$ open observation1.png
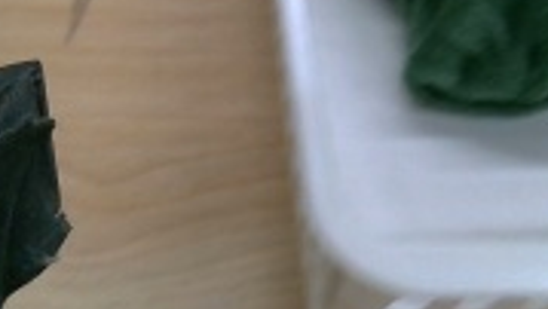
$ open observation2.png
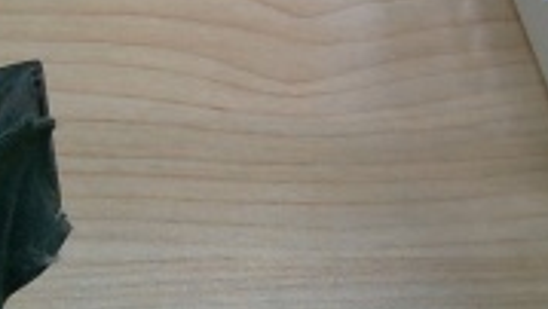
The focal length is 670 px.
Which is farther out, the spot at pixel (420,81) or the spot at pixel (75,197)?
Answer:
The spot at pixel (420,81)
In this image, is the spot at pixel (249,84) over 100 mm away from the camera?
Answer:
Yes
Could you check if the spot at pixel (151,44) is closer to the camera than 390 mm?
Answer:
Yes
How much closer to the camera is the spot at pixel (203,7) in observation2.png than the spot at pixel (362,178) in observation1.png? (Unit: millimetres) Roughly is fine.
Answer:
39 mm
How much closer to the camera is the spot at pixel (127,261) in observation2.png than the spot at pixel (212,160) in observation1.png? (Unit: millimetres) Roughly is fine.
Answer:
92 mm
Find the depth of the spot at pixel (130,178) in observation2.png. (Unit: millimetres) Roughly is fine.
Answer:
147 mm
